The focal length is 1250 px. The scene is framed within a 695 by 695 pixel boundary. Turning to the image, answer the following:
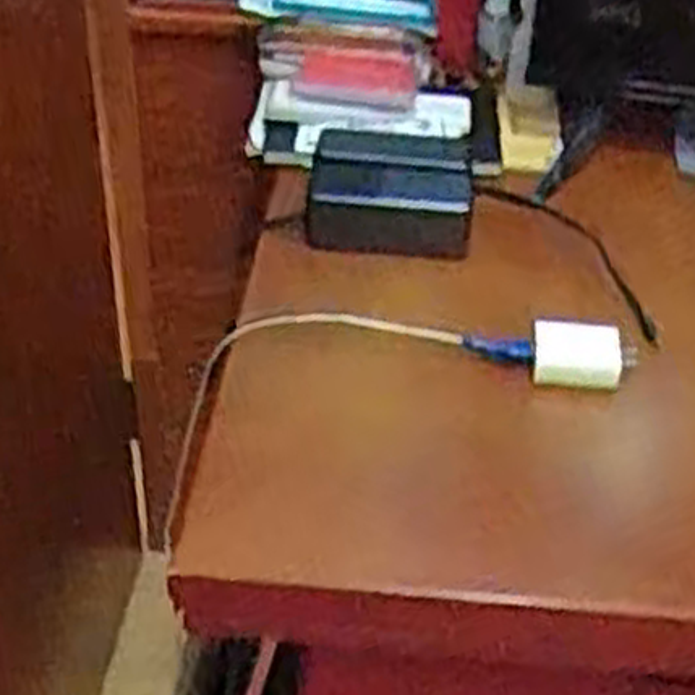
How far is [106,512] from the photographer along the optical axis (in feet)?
5.07

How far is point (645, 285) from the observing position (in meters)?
1.02

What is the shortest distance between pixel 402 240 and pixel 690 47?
1.023ft

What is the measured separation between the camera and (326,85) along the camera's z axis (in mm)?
1105

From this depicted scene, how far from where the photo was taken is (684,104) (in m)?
1.06

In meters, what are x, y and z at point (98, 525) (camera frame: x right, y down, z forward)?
(-0.300, 0.215, 1.522)

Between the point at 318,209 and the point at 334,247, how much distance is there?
3.1 centimetres

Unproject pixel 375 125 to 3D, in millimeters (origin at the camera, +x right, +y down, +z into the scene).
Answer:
(23, -184, 1042)

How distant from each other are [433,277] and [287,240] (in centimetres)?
11.7

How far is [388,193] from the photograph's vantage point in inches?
37.65

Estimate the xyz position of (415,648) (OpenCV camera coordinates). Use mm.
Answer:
(40, 175, 729)

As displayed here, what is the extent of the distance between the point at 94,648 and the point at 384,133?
81.1 cm

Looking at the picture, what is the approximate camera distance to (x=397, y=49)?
111.2 cm

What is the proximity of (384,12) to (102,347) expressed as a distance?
20.40 inches

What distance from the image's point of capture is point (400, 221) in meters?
0.96

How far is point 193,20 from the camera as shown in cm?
119.2

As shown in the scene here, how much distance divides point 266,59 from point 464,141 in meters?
0.23

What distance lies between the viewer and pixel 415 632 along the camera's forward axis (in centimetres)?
72.4
